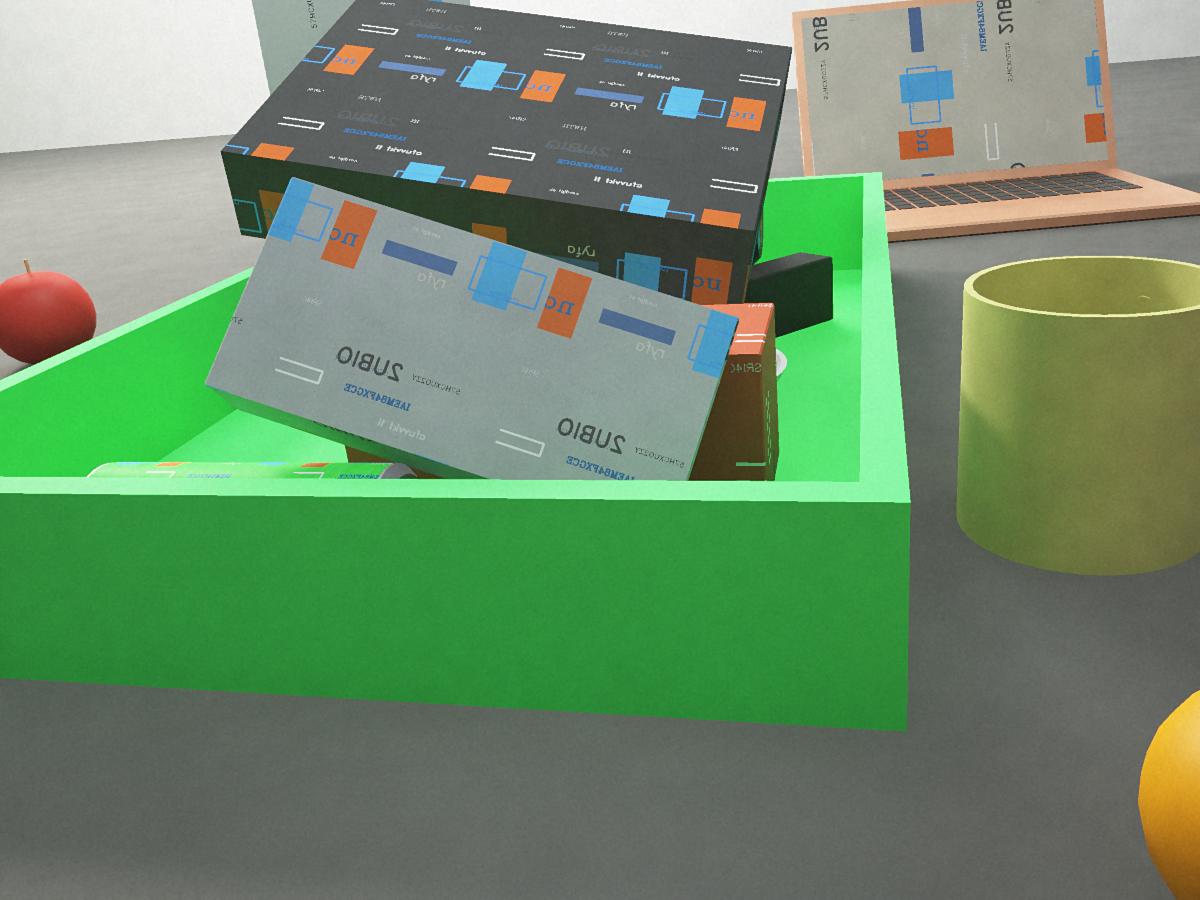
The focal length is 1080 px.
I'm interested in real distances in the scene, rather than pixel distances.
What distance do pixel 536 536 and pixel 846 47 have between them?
96.6 centimetres

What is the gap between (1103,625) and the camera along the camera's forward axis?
36.3 centimetres

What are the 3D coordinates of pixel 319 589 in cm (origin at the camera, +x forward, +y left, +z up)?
(34.9, 9.1, -4.5)

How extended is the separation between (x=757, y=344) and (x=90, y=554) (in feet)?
0.84

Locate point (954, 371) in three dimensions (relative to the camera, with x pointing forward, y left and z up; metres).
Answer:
(0.614, -0.202, 0.045)

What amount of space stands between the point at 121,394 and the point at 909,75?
34.83 inches

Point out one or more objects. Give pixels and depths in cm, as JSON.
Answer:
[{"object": "mug", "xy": [1082, 413], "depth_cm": 37.3}]

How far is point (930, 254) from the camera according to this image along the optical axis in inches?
34.96

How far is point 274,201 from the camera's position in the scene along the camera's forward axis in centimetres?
60.6

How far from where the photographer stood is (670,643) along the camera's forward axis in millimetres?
327

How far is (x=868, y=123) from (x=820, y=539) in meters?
0.93

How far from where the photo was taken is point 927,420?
0.55 m

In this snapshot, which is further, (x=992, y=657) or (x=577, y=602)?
(x=992, y=657)

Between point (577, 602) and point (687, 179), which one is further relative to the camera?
point (687, 179)

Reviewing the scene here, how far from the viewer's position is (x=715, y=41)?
702 millimetres

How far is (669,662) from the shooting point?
33.0 centimetres

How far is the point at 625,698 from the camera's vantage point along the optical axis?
33.9 cm

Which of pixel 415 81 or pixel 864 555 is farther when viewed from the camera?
pixel 415 81
